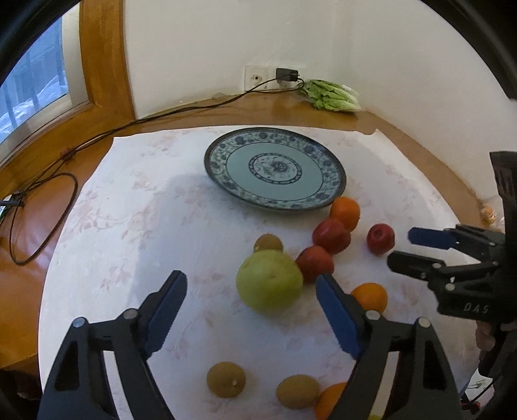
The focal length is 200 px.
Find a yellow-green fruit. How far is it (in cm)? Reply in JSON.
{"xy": [270, 279], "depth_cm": 11.0}
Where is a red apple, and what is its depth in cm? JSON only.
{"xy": [381, 235], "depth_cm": 15.9}
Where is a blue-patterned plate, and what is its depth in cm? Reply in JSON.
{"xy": [270, 168], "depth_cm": 24.0}
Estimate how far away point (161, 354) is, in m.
0.106
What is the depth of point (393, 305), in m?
0.135
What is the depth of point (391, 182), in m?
0.254
